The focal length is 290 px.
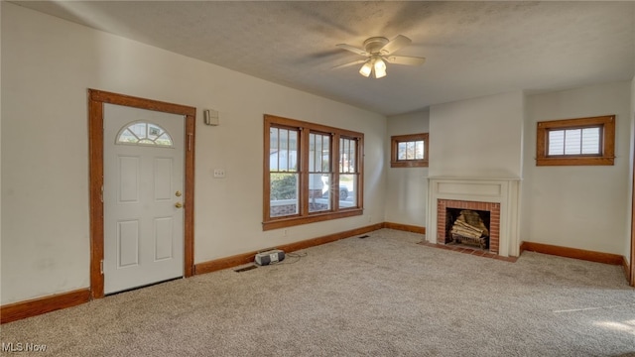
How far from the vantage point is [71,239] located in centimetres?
279

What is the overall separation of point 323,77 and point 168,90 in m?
2.07

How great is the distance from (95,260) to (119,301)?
487 millimetres

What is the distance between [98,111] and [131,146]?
438 mm

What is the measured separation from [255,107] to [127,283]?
2.73 m

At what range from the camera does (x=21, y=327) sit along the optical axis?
2385 millimetres

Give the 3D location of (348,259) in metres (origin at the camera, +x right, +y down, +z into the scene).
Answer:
(0.48, 1.24, 4.42)

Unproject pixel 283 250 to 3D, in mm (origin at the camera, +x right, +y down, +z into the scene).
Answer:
(-549, 1154, 4617)

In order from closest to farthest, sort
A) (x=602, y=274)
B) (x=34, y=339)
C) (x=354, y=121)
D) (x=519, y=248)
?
1. (x=34, y=339)
2. (x=602, y=274)
3. (x=519, y=248)
4. (x=354, y=121)

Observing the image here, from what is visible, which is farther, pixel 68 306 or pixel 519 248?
pixel 519 248

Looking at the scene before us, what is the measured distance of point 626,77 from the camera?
400cm

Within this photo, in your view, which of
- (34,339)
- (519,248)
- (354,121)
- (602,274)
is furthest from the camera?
(354,121)

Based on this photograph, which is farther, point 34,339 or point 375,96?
point 375,96

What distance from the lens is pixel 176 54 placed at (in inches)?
135

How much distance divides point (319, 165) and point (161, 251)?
3.05 metres

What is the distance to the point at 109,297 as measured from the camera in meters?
2.97

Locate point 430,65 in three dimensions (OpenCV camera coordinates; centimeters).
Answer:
(142, -142, 364)

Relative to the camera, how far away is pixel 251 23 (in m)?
2.69

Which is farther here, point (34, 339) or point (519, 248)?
point (519, 248)

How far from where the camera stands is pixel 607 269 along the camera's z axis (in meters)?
4.04

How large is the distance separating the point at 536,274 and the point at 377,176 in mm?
3523

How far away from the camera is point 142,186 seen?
10.6 ft

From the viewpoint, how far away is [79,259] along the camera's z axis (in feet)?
9.29
